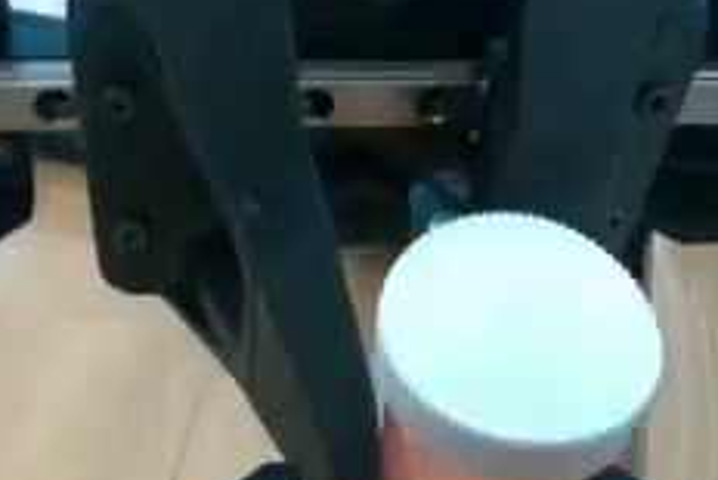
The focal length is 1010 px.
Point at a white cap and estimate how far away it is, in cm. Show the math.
Location: (515, 320)
Edge pixels: (383, 283), (641, 412)
Size in the image = sqrt((641 - 383)**2 + (412 - 283)**2) = 288 px
Physical size ~ 2.7 cm
Distance = focal length * physical size / size in the image = 1010 * 2.7 / 288 = 9.5 cm
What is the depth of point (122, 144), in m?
0.151
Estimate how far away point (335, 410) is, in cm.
12.0
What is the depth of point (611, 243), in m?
0.137
